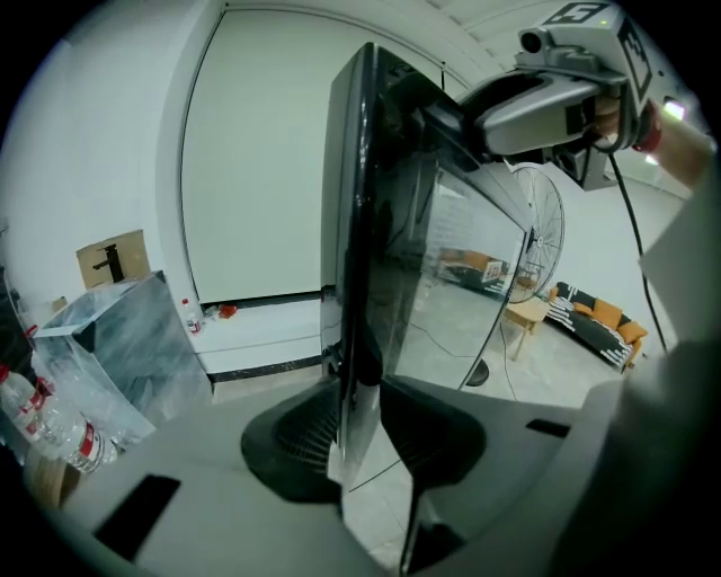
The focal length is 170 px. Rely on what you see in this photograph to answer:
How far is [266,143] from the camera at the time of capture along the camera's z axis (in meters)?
0.68

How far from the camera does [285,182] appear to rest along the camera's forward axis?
0.81 m

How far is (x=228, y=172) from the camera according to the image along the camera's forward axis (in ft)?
2.17

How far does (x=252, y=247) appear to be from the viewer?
880 mm

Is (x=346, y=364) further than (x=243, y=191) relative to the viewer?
No

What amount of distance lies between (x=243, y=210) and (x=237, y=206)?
0.04m

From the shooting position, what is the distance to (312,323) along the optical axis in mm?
1046

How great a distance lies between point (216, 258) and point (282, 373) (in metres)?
0.86

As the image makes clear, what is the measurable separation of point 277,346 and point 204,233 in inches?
31.31

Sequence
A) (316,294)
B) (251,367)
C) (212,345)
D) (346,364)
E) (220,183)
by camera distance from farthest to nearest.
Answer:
(316,294) > (251,367) > (212,345) > (220,183) > (346,364)

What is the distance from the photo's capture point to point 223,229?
2.524 ft

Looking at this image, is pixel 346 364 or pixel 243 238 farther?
pixel 243 238

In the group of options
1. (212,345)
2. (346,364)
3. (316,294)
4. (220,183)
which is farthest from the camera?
(316,294)

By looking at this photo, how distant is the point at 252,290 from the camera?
0.97 meters

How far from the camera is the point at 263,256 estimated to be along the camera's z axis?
3.038 feet

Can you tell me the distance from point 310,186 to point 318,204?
0.378ft

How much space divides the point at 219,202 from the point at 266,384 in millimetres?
1149

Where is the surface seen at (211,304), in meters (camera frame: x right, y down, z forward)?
(-0.982, 0.092, 0.928)

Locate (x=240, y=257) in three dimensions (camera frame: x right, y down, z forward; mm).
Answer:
(-687, -197, 870)

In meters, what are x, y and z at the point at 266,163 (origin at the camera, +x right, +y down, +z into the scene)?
(-0.497, -0.689, 0.728)

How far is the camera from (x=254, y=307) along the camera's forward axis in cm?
108.2

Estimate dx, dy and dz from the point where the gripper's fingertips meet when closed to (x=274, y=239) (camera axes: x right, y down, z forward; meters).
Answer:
(-0.500, -0.357, 0.806)

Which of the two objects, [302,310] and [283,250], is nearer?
[283,250]

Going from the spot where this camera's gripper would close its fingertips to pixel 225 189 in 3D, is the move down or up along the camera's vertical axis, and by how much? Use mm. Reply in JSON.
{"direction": "up", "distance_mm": 596}

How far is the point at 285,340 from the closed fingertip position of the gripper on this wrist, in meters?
1.03

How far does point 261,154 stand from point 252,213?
32.9 cm
